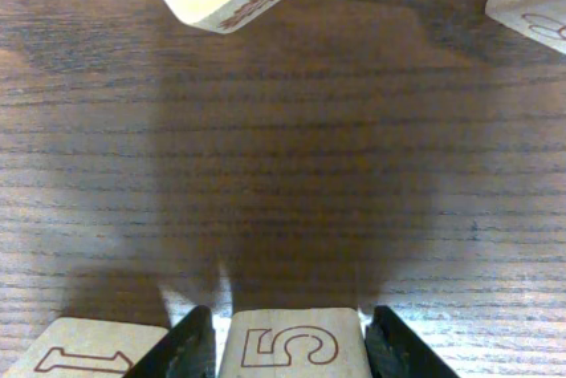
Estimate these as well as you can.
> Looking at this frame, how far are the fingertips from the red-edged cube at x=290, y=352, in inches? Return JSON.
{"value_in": 0.6}
